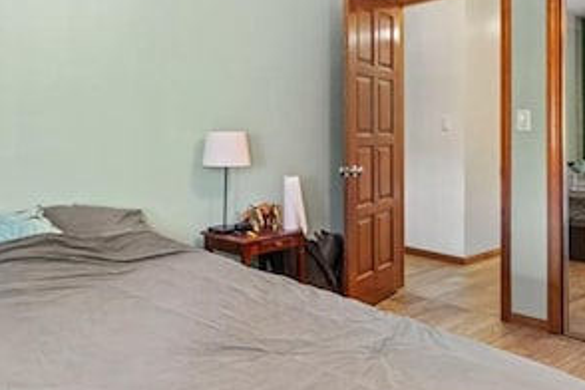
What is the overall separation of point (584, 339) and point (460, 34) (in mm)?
2589

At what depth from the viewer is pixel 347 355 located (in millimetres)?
1334

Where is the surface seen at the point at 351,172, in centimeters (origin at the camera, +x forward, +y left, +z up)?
(331, -33, 15)

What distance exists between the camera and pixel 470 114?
478 cm

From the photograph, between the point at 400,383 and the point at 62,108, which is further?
the point at 62,108

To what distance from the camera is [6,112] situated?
7.44 feet

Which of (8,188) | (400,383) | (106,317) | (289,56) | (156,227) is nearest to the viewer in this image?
(400,383)

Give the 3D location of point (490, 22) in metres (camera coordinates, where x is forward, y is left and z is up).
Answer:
(4.87, -1.72, 1.53)

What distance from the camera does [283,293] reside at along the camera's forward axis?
174 centimetres

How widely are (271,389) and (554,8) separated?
2.85m

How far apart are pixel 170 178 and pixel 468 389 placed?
2.02m

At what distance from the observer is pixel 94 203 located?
2583 millimetres

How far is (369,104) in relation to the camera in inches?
138

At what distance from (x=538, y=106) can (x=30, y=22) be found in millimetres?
2732

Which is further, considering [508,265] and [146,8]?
[508,265]

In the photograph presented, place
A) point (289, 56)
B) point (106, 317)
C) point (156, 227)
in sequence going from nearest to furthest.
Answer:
point (106, 317) < point (156, 227) < point (289, 56)

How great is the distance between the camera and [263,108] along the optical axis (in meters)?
3.28

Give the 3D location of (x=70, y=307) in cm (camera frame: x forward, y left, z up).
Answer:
(154, 62, -31)

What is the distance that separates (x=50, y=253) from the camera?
1796mm

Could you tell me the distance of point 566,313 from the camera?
328cm

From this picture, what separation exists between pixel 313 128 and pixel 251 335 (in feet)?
7.58

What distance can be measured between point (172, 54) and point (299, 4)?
1030 millimetres

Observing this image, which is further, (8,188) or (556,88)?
(556,88)
